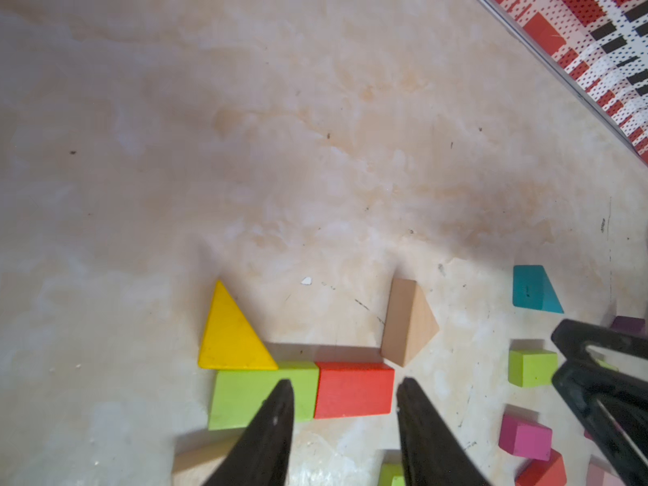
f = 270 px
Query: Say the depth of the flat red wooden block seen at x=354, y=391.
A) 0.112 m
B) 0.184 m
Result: B) 0.184 m
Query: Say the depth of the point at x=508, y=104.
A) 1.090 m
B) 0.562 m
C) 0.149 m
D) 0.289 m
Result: D) 0.289 m
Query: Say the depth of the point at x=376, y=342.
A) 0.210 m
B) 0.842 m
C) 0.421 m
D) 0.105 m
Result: A) 0.210 m
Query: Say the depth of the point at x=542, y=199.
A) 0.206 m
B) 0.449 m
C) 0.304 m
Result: C) 0.304 m
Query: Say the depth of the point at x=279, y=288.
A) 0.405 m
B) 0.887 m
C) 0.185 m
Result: C) 0.185 m
